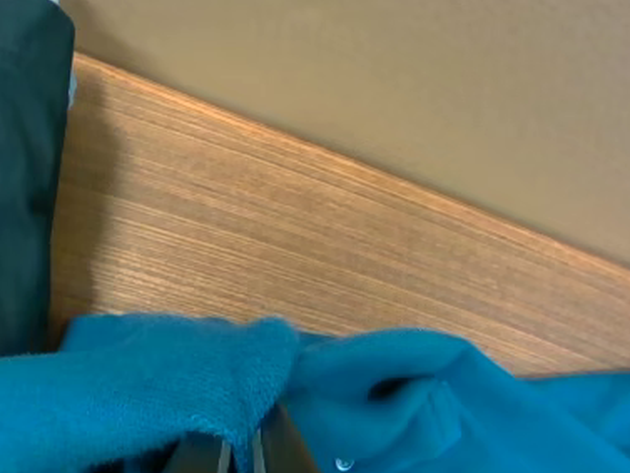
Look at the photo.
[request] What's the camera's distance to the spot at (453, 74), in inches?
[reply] Roughly 13.7 inches.
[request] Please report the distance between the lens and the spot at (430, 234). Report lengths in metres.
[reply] Roughly 0.425 metres.
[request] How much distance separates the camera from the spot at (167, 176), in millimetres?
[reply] Roughly 358 millimetres.
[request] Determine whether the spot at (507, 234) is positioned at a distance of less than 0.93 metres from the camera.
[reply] Yes.
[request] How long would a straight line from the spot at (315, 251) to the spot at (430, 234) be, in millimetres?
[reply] Roughly 100 millimetres.
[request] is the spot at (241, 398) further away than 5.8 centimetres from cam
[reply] Yes.
